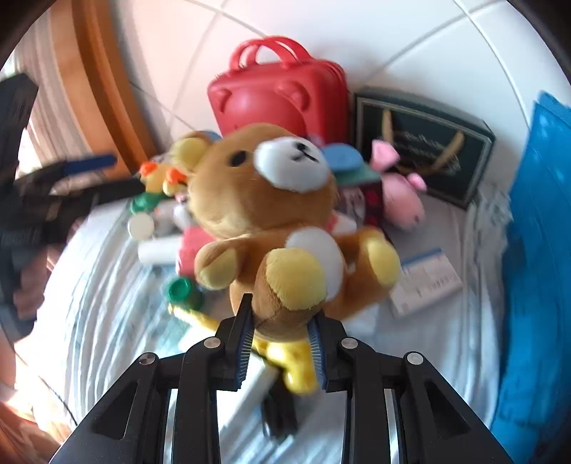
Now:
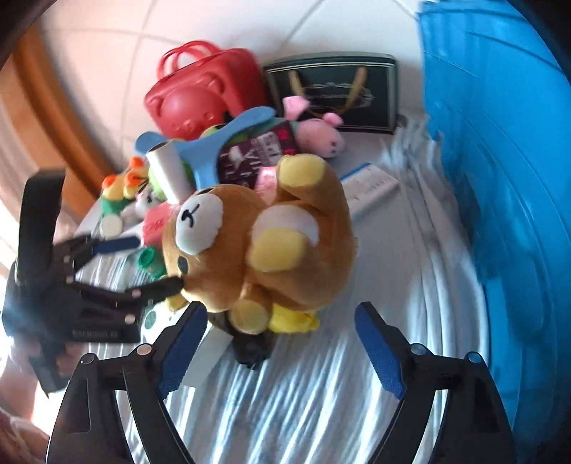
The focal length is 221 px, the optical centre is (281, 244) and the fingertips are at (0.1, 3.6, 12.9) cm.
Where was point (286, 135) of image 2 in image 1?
[376, 201]
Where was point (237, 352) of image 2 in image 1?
[265, 413]
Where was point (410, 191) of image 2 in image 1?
[471, 295]
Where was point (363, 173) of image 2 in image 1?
[432, 262]
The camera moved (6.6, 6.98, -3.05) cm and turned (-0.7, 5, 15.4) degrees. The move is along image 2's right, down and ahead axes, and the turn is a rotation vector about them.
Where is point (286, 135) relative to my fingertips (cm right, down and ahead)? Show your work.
Match in image 1: (376, 201)
Lens distortion: too large to triangulate
Estimated depth ~ 29.7 cm
Right of the camera ~ 0.8 cm
Down from the camera ~ -16.0 cm
From the fingertips = (right, down, depth) - fingertips = (0.8, -16.0, 29.7) - (0.1, 3.6, 12.9) = (0.7, -19.6, 16.8) cm
Would closing now pinch that exact spot? no
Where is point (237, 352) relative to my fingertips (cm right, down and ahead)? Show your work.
Match in image 1: (265, 413)
Lens distortion: too large to triangulate
Estimated depth ~ 18.3 cm
Right of the camera ~ -4.0 cm
Down from the camera ~ 10.0 cm
From the fingertips = (right, down, depth) - fingertips = (-4.0, 10.0, 18.3) - (0.1, 3.6, 12.9) = (-4.1, 6.4, 5.4) cm
Would closing now pinch that exact spot? no
